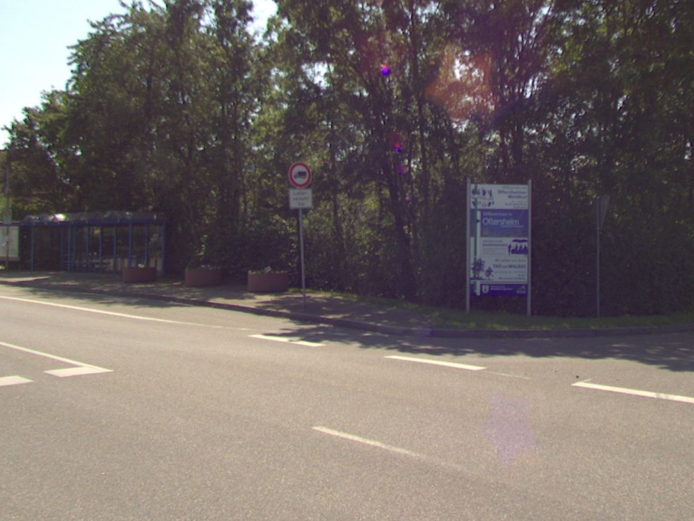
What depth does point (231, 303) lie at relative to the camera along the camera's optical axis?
59.3ft

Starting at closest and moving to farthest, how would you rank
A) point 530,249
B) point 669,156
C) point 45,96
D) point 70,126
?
1. point 530,249
2. point 669,156
3. point 70,126
4. point 45,96

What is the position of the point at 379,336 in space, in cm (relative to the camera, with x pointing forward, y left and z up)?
(1215, -57, -127)

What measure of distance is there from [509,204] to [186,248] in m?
18.7

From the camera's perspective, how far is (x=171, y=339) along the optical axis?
11867 millimetres

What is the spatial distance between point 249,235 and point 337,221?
11.9ft

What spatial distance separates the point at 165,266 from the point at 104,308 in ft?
45.2

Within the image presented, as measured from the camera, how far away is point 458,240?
632 inches

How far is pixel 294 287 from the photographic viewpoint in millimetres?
23739

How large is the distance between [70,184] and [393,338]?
30629 mm

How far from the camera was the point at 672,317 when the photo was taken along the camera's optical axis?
573 inches

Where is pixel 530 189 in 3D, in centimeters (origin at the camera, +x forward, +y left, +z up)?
(1476, -398, 149)

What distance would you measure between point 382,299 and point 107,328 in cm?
860

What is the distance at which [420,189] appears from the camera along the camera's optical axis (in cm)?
1904

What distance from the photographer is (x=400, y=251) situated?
64.3ft

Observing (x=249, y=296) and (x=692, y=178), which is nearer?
(x=692, y=178)

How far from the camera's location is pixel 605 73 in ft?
46.9

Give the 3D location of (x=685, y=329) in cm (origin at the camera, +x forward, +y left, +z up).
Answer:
(1344, -674, -134)

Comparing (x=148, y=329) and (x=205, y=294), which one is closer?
(x=148, y=329)

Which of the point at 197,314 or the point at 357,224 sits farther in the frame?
the point at 357,224

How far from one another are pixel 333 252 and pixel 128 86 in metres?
14.6

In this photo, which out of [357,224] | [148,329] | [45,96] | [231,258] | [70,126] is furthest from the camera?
[45,96]

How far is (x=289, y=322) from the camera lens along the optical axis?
14874 mm
